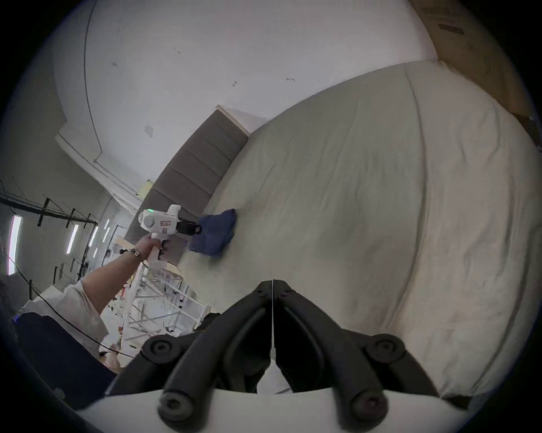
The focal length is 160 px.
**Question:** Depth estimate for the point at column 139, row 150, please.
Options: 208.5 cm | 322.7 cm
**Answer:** 208.5 cm

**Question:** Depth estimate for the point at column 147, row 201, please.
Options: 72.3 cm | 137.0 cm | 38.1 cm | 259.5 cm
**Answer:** 72.3 cm

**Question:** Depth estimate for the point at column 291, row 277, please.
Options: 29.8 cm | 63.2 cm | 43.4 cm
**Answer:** 29.8 cm

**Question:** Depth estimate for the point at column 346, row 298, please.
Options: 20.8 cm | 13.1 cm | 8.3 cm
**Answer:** 20.8 cm

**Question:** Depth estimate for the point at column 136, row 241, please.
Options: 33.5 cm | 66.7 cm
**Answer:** 66.7 cm

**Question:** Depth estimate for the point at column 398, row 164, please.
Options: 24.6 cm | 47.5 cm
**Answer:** 24.6 cm

